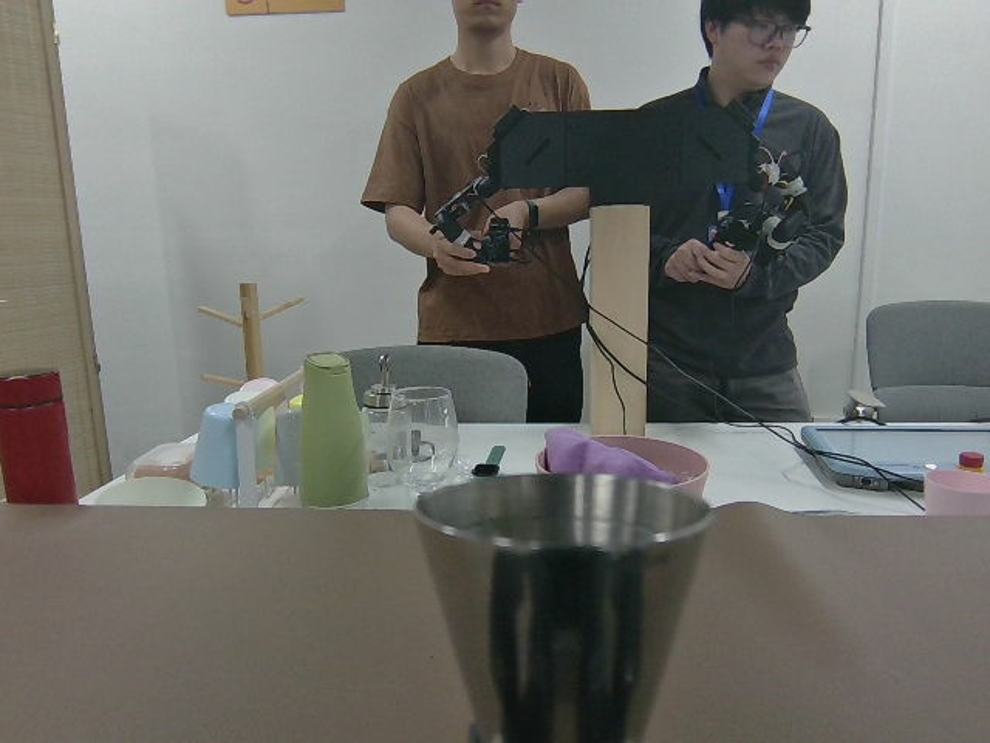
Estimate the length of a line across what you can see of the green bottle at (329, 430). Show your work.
Actual size ≈ 6.0 cm
Endpoints: (302, 430), (362, 430)
Size in pixels = 362 − 302 = 60 px
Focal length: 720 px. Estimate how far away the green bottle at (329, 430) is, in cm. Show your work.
Depth = focal length × actual size ÷ size in pixels = 720 × 6.0 ÷ 60 = 72.0 cm
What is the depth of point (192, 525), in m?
0.642
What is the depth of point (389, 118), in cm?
161.5
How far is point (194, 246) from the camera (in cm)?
253.4
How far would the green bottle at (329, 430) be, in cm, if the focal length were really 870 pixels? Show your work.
Depth = focal length × actual size ÷ size in pixels = 870 × 6.0 ÷ 60 = 87.0 cm
